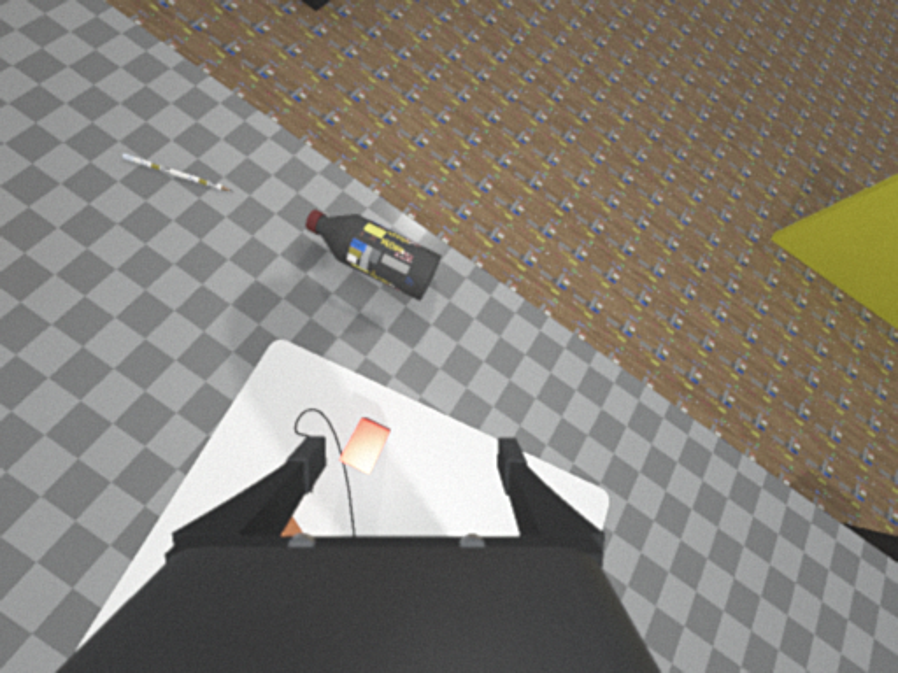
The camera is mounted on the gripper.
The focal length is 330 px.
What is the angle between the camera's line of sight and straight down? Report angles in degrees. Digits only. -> 17
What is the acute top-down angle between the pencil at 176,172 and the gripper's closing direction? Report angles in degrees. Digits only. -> 14
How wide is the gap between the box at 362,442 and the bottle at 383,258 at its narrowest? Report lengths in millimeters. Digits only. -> 162
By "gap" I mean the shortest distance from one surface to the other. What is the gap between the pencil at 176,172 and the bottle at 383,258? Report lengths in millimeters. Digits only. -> 128
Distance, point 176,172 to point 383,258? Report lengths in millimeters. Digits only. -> 317
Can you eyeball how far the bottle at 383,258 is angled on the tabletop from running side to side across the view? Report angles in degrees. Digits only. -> 24
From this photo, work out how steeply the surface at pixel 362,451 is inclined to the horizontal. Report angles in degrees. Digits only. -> 0
